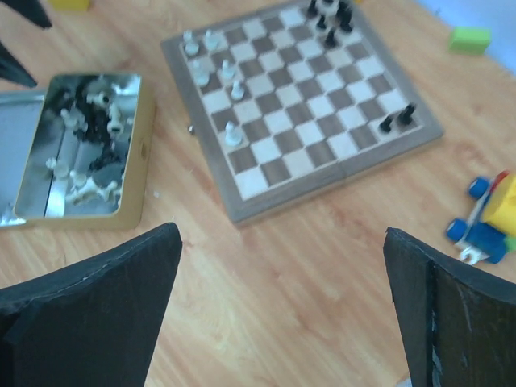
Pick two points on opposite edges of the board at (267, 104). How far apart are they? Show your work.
Actual size: about 28.4 cm
Endpoints: (196, 134), (391, 55)
Size in the image = sqrt((391 - 196)^2 + (134 - 55)^2) = 210 px
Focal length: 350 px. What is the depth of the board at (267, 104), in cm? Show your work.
Depth = focal length * actual size / size in the image = 350 * 28.4 / 210 = 47.3 cm
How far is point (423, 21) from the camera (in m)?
0.534
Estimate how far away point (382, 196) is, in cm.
42.8
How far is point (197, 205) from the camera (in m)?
0.420
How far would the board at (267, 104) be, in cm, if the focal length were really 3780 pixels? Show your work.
Depth = focal length * actual size / size in the image = 3780 * 28.4 / 210 = 511.2 cm
